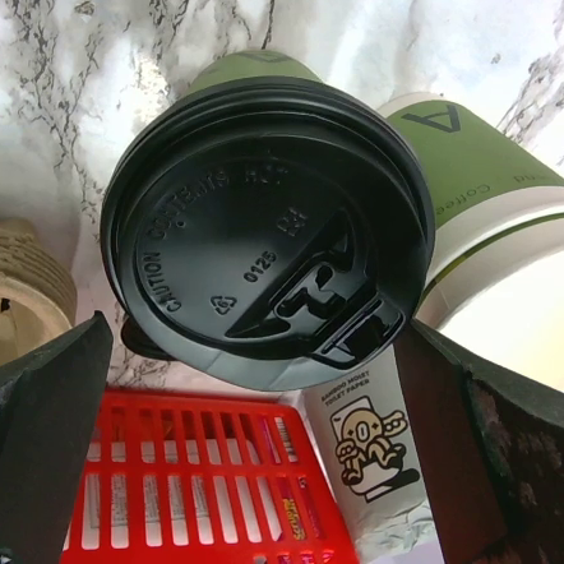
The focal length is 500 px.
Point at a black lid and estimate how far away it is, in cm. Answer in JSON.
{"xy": [269, 229], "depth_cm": 11.7}
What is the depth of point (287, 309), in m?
0.13
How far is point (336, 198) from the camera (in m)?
0.11
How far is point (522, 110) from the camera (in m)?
0.25
